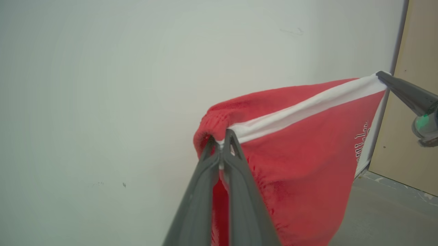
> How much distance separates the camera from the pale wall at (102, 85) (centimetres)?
Roughly 24 cm
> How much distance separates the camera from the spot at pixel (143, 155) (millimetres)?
Roughly 298 mm
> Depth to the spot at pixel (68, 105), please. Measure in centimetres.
Roughly 23 cm
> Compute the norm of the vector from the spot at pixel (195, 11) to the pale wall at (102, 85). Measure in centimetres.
Roughly 20 cm
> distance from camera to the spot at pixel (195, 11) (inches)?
Roughly 12 in
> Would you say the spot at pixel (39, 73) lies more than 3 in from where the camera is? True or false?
True
